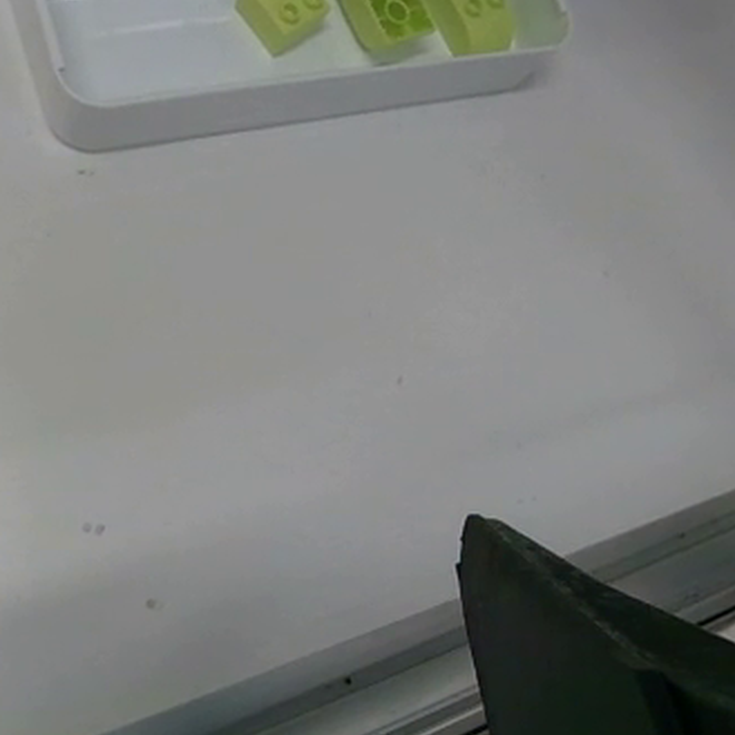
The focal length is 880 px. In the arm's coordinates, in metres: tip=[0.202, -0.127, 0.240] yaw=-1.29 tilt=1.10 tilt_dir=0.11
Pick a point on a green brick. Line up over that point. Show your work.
Green brick: pixel (280, 1)
Going straight down, the gripper lands at: (61, 570)
Error right in the image ~ 0.085 m
Error up in the image ~ 0.269 m
Image right, in the arm's axes = (cos(yaw), sin(yaw)) = (cos(-1.29), sin(-1.29)) = (0.277, -0.961)
Image up, in the arm's axes = (-sin(yaw), cos(yaw)) = (0.961, 0.277)
Move = error right * image right + error up * image up = 0.085 * (0.277, -0.961) + 0.269 * (0.961, 0.277) = (0.282, -0.007) m
Target = tip + move = (0.202, -0.127) + (0.282, -0.007) = (0.484, -0.134) m
Length of the move = sqrt(0.282**2 + (-0.007)**2) = 0.282 m
Lined up already (within 0.02 m)? 0.282 >= 0.02, so no
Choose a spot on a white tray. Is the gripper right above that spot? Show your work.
White tray: pixel (141, 50)
Going straight down, the gripper lands at: (61, 570)
Error right in the image ~ 0.023 m
Error up in the image ~ 0.241 m
Image right, in the arm's axes = (cos(yaw), sin(yaw)) = (cos(-1.29), sin(-1.29)) = (0.277, -0.961)
Image up, in the arm's axes = (-sin(yaw), cos(yaw)) = (0.961, 0.277)
Move = error right * image right + error up * image up = 0.023 * (0.277, -0.961) + 0.241 * (0.961, 0.277) = (0.238, 0.045) m
Target = tip + move = (0.202, -0.127) + (0.238, 0.045) = (0.440, -0.082) m
Length of the move = sqrt(0.238**2 + 0.045**2) = 0.242 m
Lined up (within 0.02 m)? 0.242 >= 0.02, so no
